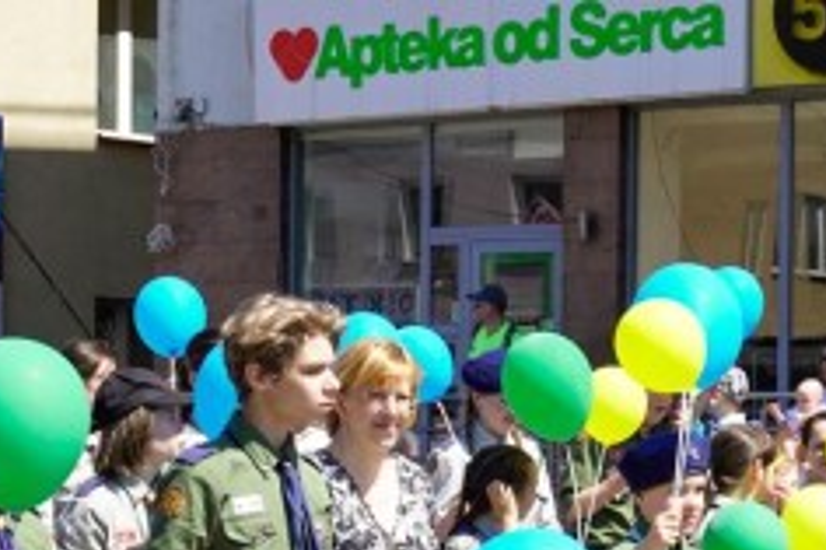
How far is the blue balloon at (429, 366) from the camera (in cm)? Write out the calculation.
Edges: (414, 324), (442, 399)
Actual size ≈ 28.1 cm
Size in the image = sqrt((442 - 414)^2 + (399 - 324)^2) = 80 px
Focal length ≈ 3120 px
Distance = focal length * actual size / size in the image = 3120 * 28.1 / 80 = 1095.9 cm
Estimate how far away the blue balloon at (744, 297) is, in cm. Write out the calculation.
Edges: (721, 265), (753, 335)
Actual size ≈ 25.5 cm
Size in the image = sqrt((753 - 721)^2 + (335 - 265)^2) = 77 px
Distance = focal length * actual size / size in the image = 3120 * 25.5 / 77 = 1033.2 cm
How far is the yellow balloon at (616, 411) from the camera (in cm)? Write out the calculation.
Edges: (615, 365), (615, 446)
Actual size ≈ 23.5 cm
Size in the image = 446 - 365 = 81 px
Distance = focal length * actual size / size in the image = 3120 * 23.5 / 81 = 905.2 cm
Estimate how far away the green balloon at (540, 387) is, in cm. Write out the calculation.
Edges: (546, 331), (546, 441)
Actual size ≈ 30.6 cm
Size in the image = 441 - 331 = 110 px
Distance = focal length * actual size / size in the image = 3120 * 30.6 / 110 = 867.9 cm
